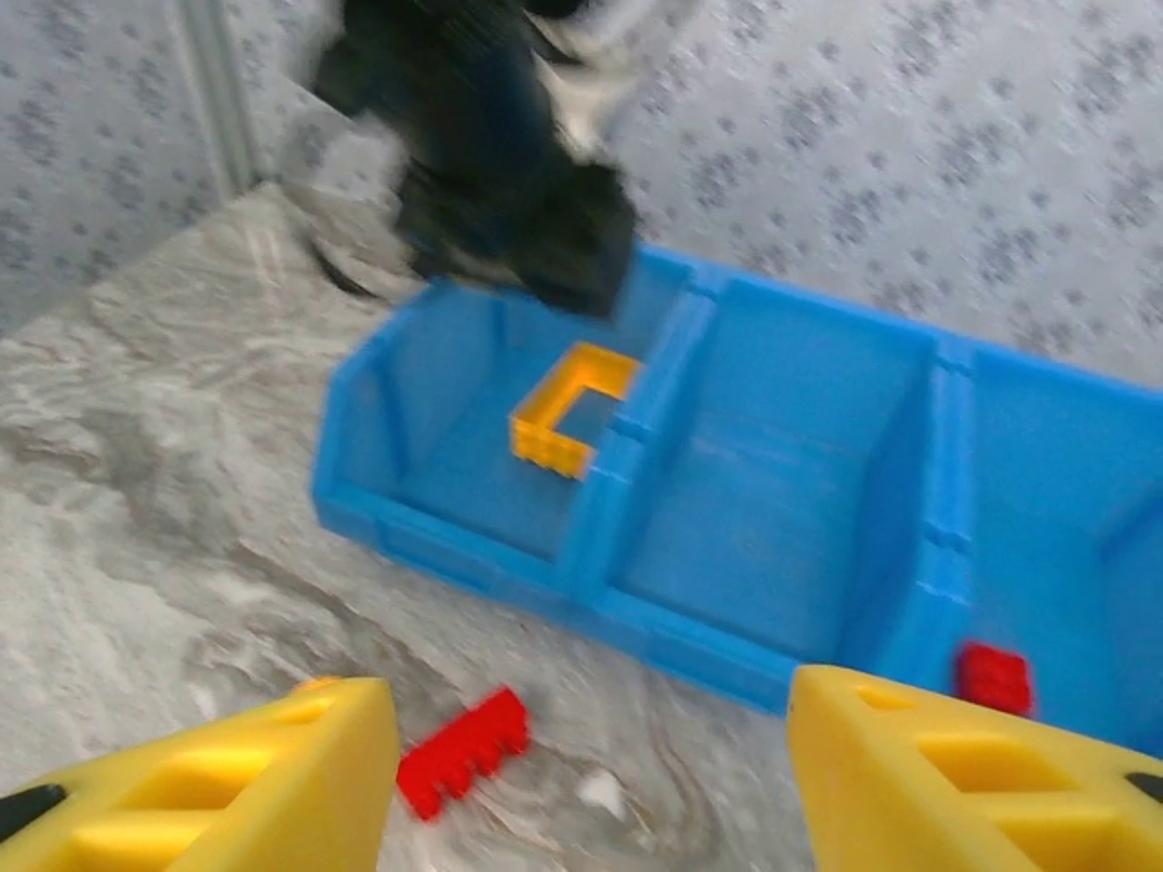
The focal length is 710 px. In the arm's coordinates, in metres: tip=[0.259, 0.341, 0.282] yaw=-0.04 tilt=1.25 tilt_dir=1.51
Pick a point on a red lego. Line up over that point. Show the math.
Red lego: at (491, 731)
Where the gripper would land: below the image
Offset right in the image ≈ -0.032 m
Offset up in the image ≈ 0.096 m
Image right, in the arm's axes = (cos(yaw), sin(yaw)) = (cos(-0.04), sin(-0.04)) = (0.999, -0.040)
Image up, in the arm's axes = (-sin(yaw), cos(yaw)) = (0.040, 0.999)
Move = offset right × image right + offset up × image up = -0.032 × (0.999, -0.040) + 0.096 × (0.040, 0.999) = (-0.028, 0.097) m
New position = tip + move = (0.259, 0.341) + (-0.028, 0.097) = (0.231, 0.438) m
Distance to move = √((-0.028)² + 0.097²) = 0.101 m
Lined up already (within 0.02 m)? 0.101 ≥ 0.02, so no
